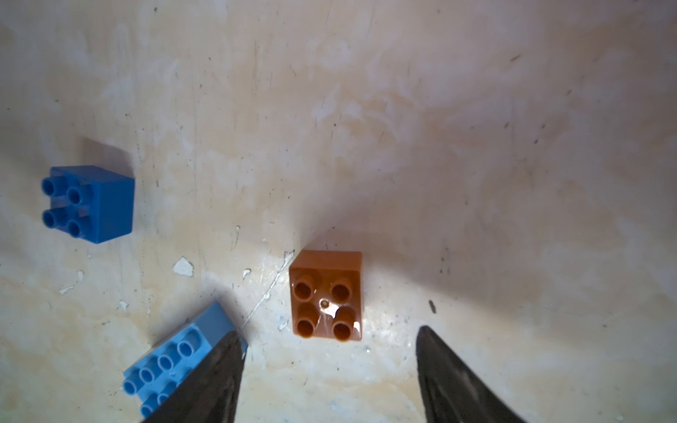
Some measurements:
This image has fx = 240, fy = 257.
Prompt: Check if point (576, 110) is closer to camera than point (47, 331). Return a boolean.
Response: true

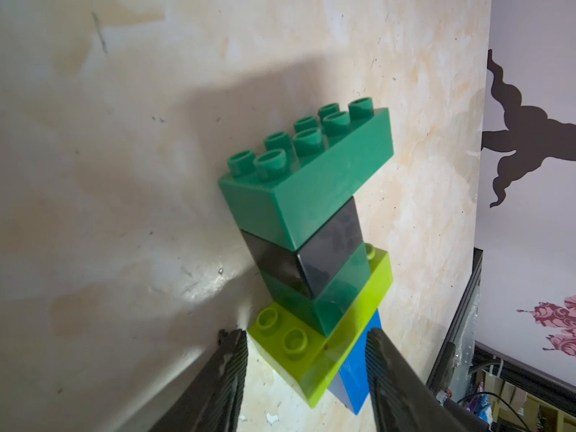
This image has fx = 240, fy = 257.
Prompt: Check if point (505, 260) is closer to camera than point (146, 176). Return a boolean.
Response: false

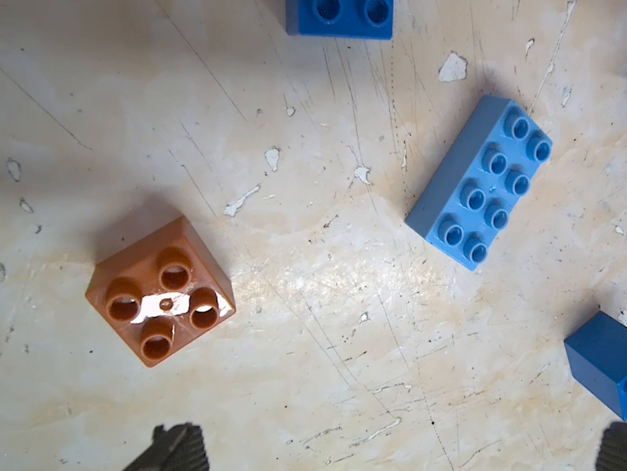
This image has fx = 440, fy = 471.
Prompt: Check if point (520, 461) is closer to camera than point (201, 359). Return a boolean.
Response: false

